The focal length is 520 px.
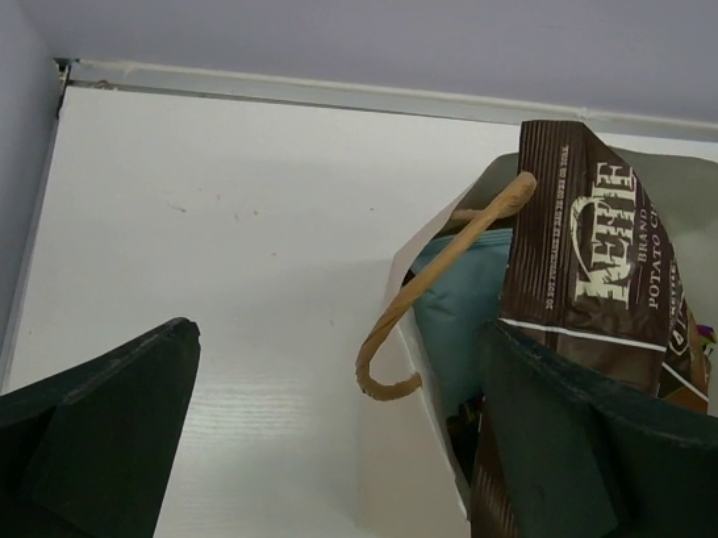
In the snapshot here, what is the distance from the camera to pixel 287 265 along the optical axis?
1.646ft

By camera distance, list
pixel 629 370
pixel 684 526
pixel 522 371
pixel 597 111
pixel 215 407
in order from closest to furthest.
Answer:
pixel 684 526, pixel 522 371, pixel 629 370, pixel 215 407, pixel 597 111

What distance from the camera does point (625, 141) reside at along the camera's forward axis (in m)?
0.607

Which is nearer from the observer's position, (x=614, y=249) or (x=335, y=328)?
(x=614, y=249)

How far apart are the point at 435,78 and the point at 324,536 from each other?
0.463 metres

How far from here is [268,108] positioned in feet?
1.785

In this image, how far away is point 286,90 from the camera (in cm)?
54.8

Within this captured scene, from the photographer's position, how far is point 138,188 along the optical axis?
496 millimetres

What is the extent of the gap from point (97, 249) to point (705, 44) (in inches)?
24.42

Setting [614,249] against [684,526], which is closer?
[684,526]

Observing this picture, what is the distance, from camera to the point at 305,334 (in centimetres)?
48.4

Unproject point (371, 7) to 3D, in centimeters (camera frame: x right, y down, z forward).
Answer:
(1.1, -23.5, 45.9)

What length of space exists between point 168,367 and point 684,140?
69.0cm

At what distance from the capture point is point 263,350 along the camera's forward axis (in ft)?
1.553

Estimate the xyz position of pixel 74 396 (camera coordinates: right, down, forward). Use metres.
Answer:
(-0.050, 0.022, 0.089)

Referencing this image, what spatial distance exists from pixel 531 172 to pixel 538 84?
0.423 meters

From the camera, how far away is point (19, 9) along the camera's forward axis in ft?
1.458
